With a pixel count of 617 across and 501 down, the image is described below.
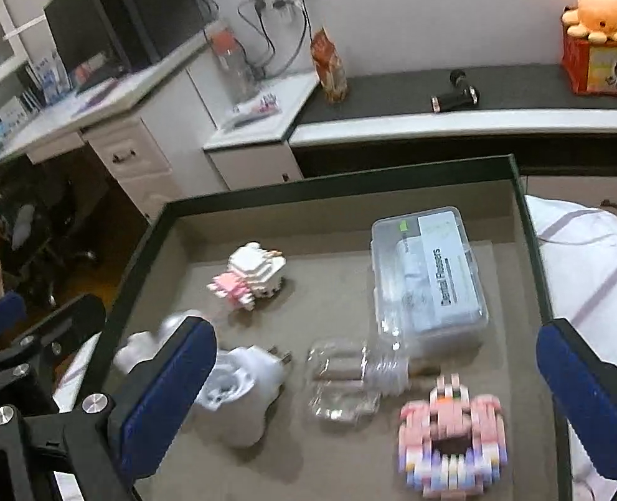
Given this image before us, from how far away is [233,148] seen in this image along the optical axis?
3.621 feet

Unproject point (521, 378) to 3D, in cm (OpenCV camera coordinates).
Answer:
(11.1, 7.3, 17.7)

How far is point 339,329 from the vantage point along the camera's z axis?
244 millimetres

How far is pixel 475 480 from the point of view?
0.455 feet

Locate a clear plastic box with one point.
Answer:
[431, 279]

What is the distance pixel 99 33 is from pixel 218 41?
21.25 inches

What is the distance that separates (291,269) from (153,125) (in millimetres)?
873

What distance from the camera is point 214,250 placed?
33.2cm

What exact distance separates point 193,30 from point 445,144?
2.918ft

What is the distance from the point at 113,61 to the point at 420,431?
1.659 metres

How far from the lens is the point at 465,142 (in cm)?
84.4

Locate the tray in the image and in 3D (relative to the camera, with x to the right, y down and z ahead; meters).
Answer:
(531, 260), at (0.115, 0.007, 0.177)

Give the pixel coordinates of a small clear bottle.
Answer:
(357,378)

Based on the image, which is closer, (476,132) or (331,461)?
(331,461)

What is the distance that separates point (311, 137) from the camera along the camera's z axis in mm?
1011

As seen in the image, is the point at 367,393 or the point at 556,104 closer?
the point at 367,393

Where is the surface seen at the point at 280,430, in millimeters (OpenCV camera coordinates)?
(-20, 107, 212)

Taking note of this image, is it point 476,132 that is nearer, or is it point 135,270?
point 135,270

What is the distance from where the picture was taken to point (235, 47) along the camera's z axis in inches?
44.47

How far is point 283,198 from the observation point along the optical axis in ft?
0.929

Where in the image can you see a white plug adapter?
[241,394]
